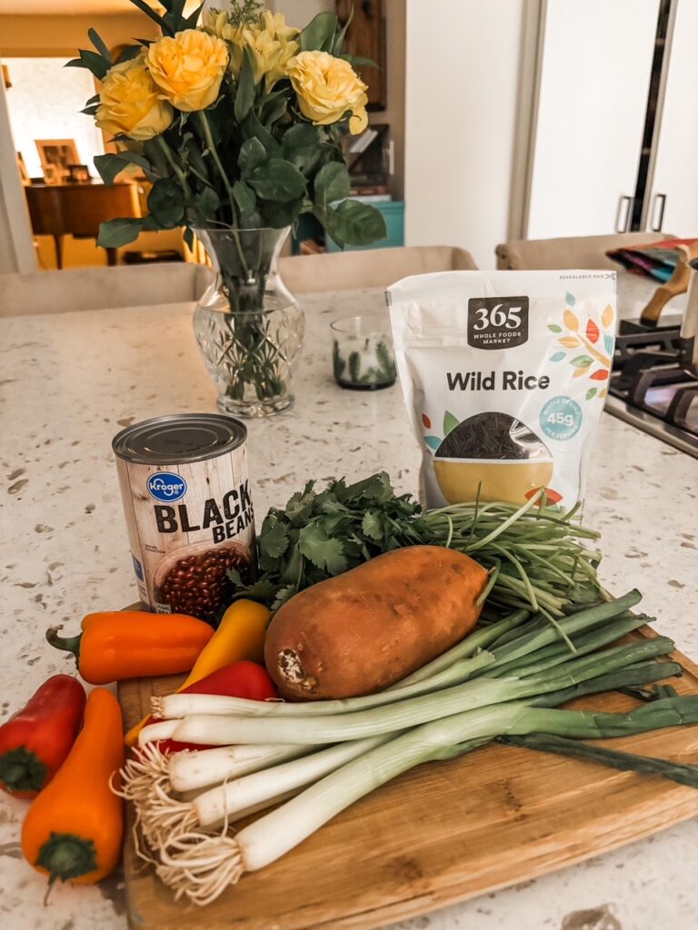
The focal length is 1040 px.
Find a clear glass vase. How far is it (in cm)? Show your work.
Position in the image: (247, 321)
Endpoints: (240, 229), (257, 415)
Size in the image = sqrt((257 - 240)**2 + (415 - 229)**2) = 187 px
Real size ~ 16.4 cm
Depth = focal length * real size / size in the image = 1040 * 16.4 / 187 = 91.2 cm
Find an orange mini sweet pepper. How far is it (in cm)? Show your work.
Position in the image: (134, 644)
Endpoints: (55, 648), (210, 638)
Size in the image = sqrt((210 - 55)**2 + (648 - 638)**2) = 155 px
Real size ~ 8.2 cm
Depth = focal length * real size / size in the image = 1040 * 8.2 / 155 = 55.0 cm
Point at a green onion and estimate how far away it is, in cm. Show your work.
Position in the image: (408, 707)
Endpoints: (173, 737), (672, 648)
Size in the image = sqrt((672 - 173)**2 + (737 - 648)**2) = 507 px
Real size ~ 24.3 cm
Depth = focal length * real size / size in the image = 1040 * 24.3 / 507 = 49.8 cm
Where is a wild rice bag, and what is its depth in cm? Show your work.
Position in the image: (503, 379)
Endpoints: (494, 499), (511, 272)
Size in the image = sqrt((511 - 494)**2 + (499 - 272)**2) = 228 px
Real size ~ 14.4 cm
Depth = focal length * real size / size in the image = 1040 * 14.4 / 228 = 65.7 cm
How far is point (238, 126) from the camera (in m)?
0.793
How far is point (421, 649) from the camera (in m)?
0.542
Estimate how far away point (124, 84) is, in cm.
72.0
